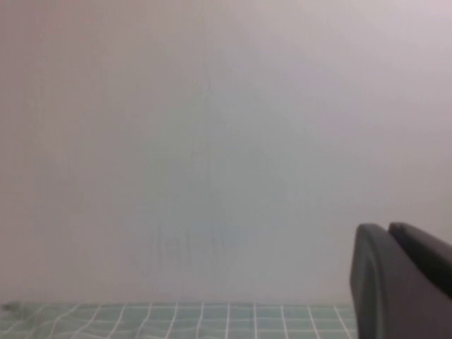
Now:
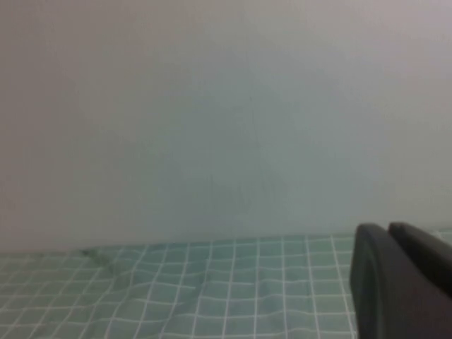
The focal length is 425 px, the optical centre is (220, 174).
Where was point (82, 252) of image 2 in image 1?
[3, 304]
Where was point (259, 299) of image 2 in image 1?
out of view
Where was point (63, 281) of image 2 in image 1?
out of view
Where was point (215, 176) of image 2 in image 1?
[166, 226]
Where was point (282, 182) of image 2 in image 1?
[234, 239]
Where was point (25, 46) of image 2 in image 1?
out of view
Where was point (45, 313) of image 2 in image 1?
out of view
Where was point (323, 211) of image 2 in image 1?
[274, 276]
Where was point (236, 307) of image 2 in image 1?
out of view
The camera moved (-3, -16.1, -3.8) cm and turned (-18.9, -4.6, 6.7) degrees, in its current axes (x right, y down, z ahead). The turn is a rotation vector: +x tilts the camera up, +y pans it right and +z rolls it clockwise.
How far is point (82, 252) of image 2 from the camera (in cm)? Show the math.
Same point in image 1: (3, 304)
Lens distortion: small
Without the rotation = (3, 304) rotated by (18.9, 4.6, -6.7) degrees = (61, 179)
Shift in y = 179 - 252 = -73 px
Pixels from centre = 179 - 174 = 5 px
Depth = (focal length * move down - pixels from centre * move ahead) / shift = (425 * (-16.1) - 5 * (-3.8)) / (-73) = (-6842.5 - (-19)) / (-73) = -6823.5 / (-73) = 93.5 cm
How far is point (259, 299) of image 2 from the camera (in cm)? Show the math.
Same point in image 1: out of view, so can't triangulate
Depth by eye: about 69.5 cm
